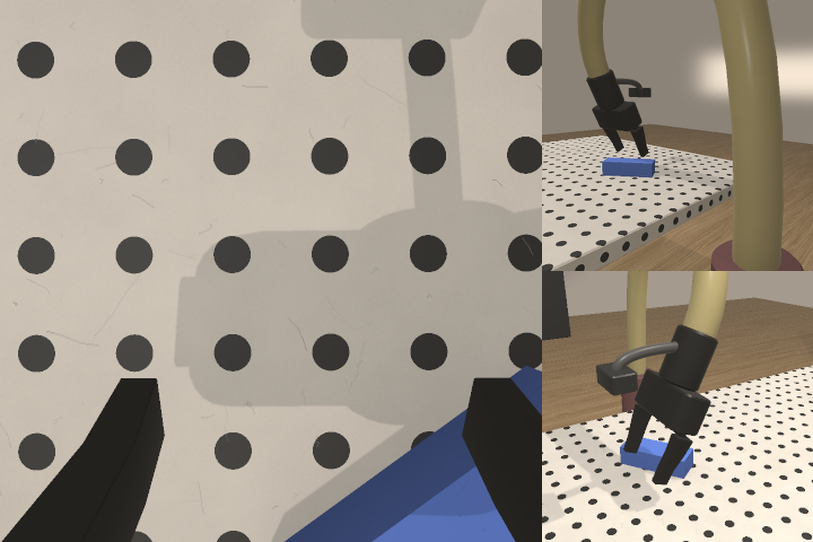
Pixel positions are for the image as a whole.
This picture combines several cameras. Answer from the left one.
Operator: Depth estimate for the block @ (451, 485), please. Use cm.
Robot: 13.7 cm
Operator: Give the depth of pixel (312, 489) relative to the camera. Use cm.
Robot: 16.8 cm
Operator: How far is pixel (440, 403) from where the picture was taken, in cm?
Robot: 16.8 cm
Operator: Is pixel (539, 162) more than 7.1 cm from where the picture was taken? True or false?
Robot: true
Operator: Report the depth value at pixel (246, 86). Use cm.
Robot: 16.9 cm
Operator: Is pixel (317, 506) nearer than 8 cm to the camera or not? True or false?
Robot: false
